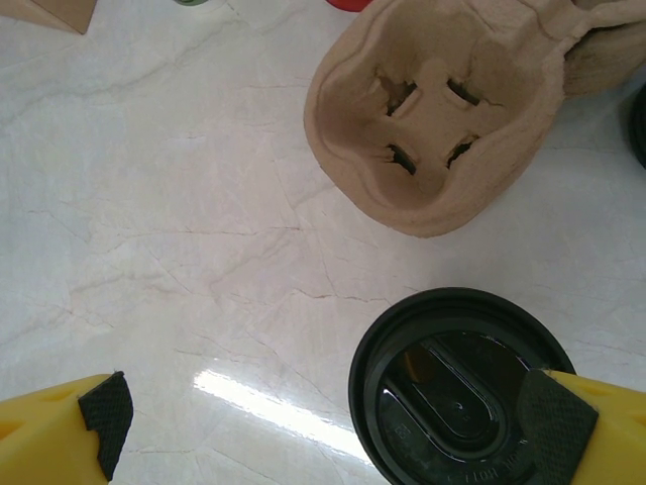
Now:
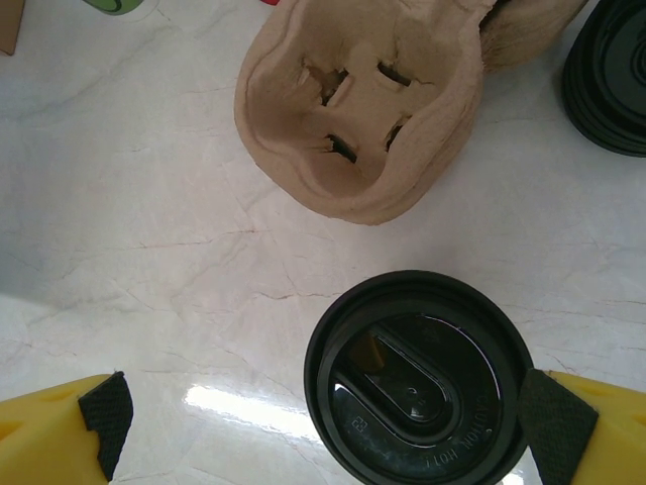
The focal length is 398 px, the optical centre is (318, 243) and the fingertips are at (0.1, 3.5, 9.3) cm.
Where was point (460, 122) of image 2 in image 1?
[532, 149]
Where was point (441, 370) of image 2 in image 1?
[490, 389]
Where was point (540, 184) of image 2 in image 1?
[594, 215]
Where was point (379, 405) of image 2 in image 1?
[423, 416]
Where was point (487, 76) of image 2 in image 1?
[562, 105]
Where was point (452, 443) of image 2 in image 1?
[494, 461]
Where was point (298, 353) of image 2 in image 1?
[330, 352]
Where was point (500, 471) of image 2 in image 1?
out of view
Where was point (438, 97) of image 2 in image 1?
[512, 122]
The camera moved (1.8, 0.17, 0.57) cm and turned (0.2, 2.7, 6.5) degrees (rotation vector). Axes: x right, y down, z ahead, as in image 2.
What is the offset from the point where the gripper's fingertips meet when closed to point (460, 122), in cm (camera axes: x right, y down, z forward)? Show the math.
Match in image 1: (532, 149)
Lens distortion: small
With the camera's turn undone = (532, 149) rotated by (-0.2, -2.7, -6.5) degrees = (497, 131)
Parallax in x = 497 - 460 = 37 px
Pixels from centre = 497 - 318 = 179 px
Depth = (focal length * move right - pixels from centre * move ahead) / parallax = (398 * 1.8 - 179 * 0.57) / 37 = (716.4 - 102.03) / 37 = 614.37 / 37 = 16.6 cm
Right of the camera = (x - centre x) * depth / focal length = (460 - 318) * 16.6 / 398 = 5.9 cm
Down from the camera = (y - centre y) * depth / focal length = (122 - 243) * 16.6 / 398 = -5.0 cm
Offset = (right, down, depth) - fingertips = (5.9, -5.0, 16.6) - (0.1, 3.5, 9.3) = (5.8, -8.5, 7.3) cm
Would closing now pinch that exact spot? no
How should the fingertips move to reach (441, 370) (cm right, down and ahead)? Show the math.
Match in image 1: (490, 389)
Lens distortion: small
With the camera's turn undone = (490, 389) rotated by (-0.2, -2.7, -6.5) degrees = (483, 369)
Parallax in x = 483 - 441 = 42 px
Pixels from centre = 483 - 318 = 165 px
Depth = (focal length * move right - pixels from centre * move ahead) / parallax = (398 * 1.8 - 165 * 0.57) / 42 = (716.4 - 94.05) / 42 = 622.35 / 42 = 14.8 cm
Right of the camera = (x - centre x) * depth / focal length = (441 - 318) * 14.8 / 398 = 4.6 cm
Down from the camera = (y - centre y) * depth / focal length = (370 - 243) * 14.8 / 398 = 4.7 cm
Offset = (right, down, depth) - fingertips = (4.6, 4.7, 14.8) - (0.1, 3.5, 9.3) = (4.5, 1.2, 5.5) cm
Would closing now pinch that exact spot? no
